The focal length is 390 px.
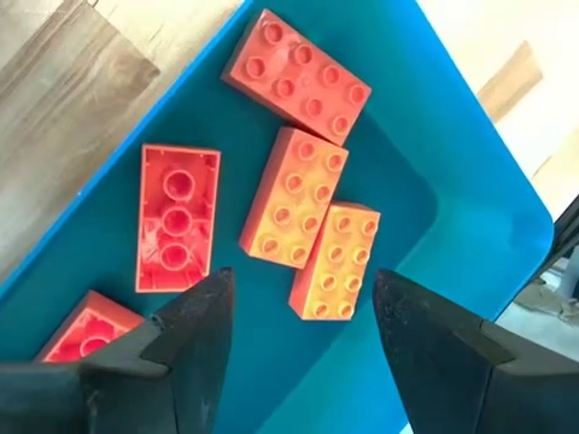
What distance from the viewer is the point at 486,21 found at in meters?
0.230

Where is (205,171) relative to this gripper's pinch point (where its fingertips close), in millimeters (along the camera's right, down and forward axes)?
(-43, -40, 62)

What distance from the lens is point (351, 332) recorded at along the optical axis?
0.250m

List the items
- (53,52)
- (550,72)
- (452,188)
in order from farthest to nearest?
(550,72) > (452,188) > (53,52)

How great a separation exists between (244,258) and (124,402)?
170 mm

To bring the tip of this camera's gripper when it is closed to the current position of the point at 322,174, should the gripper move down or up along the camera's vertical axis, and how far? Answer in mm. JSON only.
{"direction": "up", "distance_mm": 41}

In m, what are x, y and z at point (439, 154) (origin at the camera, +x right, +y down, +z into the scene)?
(0.080, -0.033, 0.211)

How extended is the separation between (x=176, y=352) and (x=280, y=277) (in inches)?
6.41

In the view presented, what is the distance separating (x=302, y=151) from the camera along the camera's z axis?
184mm

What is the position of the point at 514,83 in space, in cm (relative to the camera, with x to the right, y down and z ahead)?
(14.1, -8.4, 25.0)

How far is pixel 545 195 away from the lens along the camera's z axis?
290mm

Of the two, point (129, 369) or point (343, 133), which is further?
point (343, 133)

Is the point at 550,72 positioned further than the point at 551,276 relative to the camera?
No

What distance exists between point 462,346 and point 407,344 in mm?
20

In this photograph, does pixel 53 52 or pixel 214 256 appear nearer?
pixel 53 52

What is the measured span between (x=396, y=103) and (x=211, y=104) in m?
0.091

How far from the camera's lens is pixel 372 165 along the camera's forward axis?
226 millimetres

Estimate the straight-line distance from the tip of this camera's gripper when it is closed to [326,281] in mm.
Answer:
98

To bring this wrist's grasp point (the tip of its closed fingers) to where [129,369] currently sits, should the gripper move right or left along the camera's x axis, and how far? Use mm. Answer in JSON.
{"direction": "left", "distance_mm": 29}

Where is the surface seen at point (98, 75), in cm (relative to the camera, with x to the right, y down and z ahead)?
(-8.2, -6.1, 16.5)

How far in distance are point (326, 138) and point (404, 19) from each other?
0.061 metres

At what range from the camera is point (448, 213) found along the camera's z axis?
0.249 m

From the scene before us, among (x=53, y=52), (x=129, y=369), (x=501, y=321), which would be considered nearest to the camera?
(x=129, y=369)

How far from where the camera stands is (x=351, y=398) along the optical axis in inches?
8.89

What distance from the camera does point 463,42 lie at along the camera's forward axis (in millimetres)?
228

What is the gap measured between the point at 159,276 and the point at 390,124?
14.4 cm

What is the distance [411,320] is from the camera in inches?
3.31
